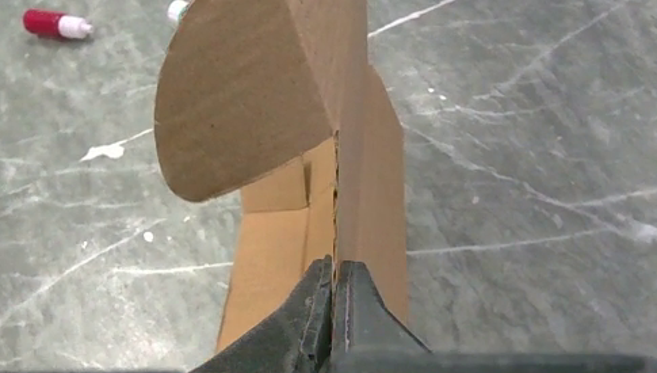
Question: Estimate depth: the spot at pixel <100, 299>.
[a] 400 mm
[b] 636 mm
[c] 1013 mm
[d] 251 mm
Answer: a

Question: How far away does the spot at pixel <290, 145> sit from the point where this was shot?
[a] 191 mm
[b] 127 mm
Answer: b

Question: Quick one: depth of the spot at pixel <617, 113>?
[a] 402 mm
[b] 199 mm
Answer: a

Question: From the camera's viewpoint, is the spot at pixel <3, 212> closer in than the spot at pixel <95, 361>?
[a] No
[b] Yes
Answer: a

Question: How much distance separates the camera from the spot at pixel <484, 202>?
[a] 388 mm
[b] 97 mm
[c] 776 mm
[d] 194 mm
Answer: a

